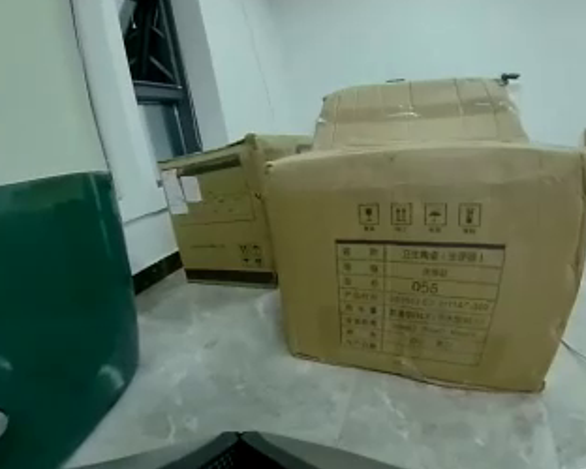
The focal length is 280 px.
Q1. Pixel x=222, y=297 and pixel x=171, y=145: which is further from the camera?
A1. Pixel x=171, y=145.

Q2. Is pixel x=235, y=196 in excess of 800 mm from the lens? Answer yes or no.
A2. Yes.

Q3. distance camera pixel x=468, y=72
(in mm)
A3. Approximately 2386 mm.

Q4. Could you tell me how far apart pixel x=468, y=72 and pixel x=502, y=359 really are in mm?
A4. Approximately 2863 mm.

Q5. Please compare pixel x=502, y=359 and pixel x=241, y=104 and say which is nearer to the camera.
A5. Pixel x=502, y=359.

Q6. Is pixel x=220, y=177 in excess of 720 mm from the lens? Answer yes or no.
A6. Yes.

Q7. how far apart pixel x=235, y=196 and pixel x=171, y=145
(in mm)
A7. Approximately 1272 mm.

